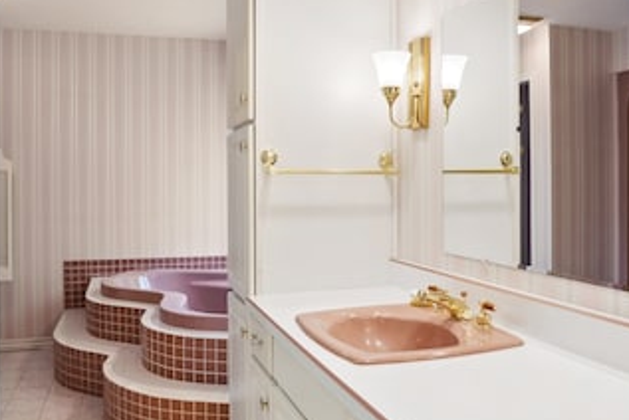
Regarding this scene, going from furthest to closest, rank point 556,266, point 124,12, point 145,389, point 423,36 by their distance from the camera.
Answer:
point 124,12, point 145,389, point 423,36, point 556,266

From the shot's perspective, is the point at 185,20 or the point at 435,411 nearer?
the point at 435,411

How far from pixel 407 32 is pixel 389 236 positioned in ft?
2.54

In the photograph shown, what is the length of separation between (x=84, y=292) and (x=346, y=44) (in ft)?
11.1

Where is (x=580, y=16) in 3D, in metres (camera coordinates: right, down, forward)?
(0.64, -0.47, 1.41)

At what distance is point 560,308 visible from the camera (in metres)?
1.43

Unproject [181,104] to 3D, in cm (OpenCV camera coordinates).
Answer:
(-112, -90, 490)

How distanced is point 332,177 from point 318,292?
17.0 inches

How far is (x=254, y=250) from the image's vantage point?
6.92 ft

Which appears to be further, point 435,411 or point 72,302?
point 72,302

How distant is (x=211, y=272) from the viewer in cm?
480

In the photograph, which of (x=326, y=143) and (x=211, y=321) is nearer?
(x=326, y=143)

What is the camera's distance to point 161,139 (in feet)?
15.9

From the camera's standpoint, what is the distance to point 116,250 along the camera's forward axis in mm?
4773

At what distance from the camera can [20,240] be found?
4.56 metres

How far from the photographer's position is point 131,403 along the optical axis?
9.52ft

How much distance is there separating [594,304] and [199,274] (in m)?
3.73

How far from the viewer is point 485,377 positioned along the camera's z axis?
122 centimetres

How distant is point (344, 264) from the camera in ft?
7.32

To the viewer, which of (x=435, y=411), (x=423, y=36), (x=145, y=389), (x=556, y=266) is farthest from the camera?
(x=145, y=389)

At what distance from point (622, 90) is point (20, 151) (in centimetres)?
441

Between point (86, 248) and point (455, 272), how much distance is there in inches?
143

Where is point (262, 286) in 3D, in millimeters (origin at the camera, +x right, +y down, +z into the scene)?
(-187, 273, 2123)
